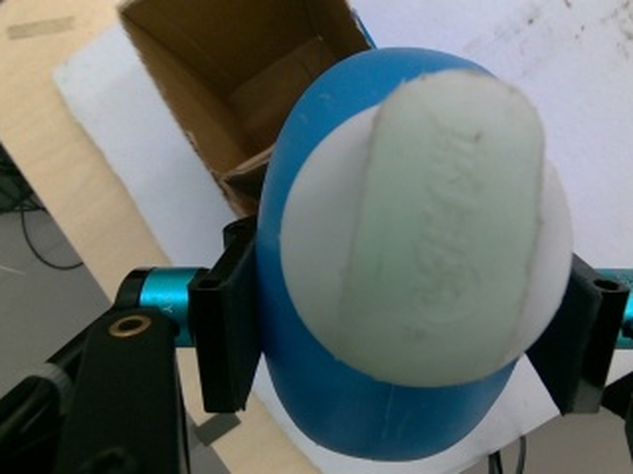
depth of the spot at [133, 370] - 6cm
depth of the spot at [234, 360] - 8cm
depth of the spot at [632, 60] - 32cm
depth of the spot at [325, 409] - 9cm
depth of the spot at [503, 411] - 35cm
depth of the spot at [258, 24] - 30cm
the spot at [568, 151] distance from the spot at [325, 409] - 34cm
the spot at [568, 151] depth (from camera) - 33cm
